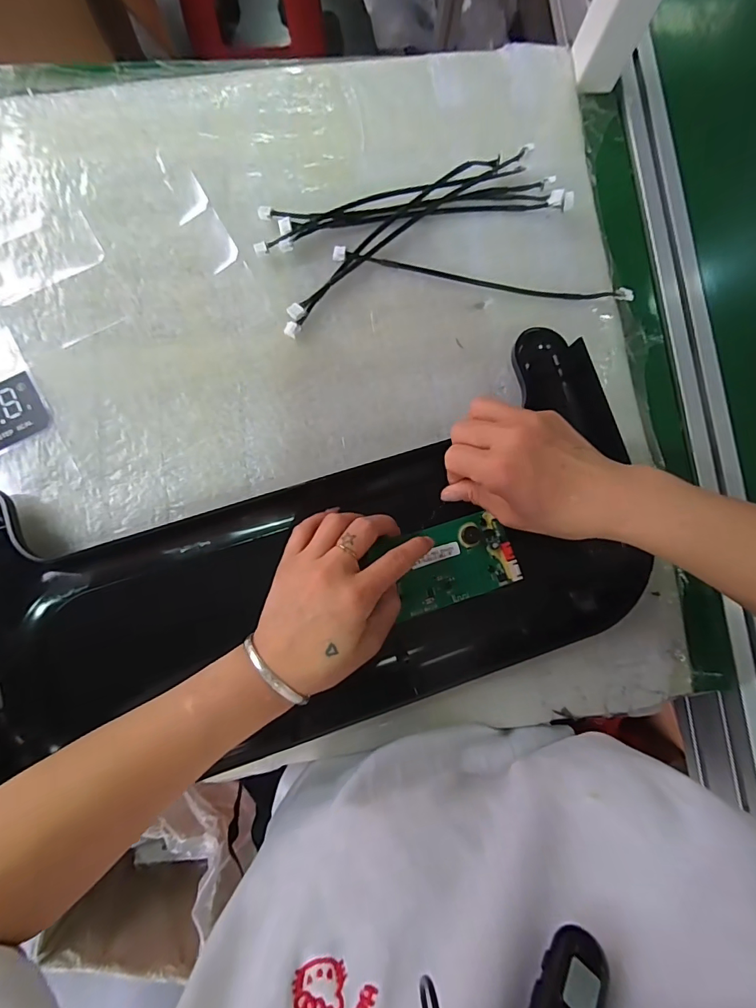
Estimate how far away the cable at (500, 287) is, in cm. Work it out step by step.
Edges: (332, 257), (633, 301)
Real size ≈ 26.2 cm
Size in pixels = sqrt((633 - 332)^2 + (301 - 257)^2) = 304 px
Focal length ≈ 440 px
Distance = focal length * real size / size in pixels = 440 * 26.2 / 304 = 37.9 cm
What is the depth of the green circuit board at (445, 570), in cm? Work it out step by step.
Edges: (362, 568), (499, 524)
Real size ≈ 11.0 cm
Size in pixels = sqrt((499 - 362)^2 + (568 - 524)^2) = 144 px
Distance = focal length * real size / size in pixels = 440 * 11.0 / 144 = 33.6 cm
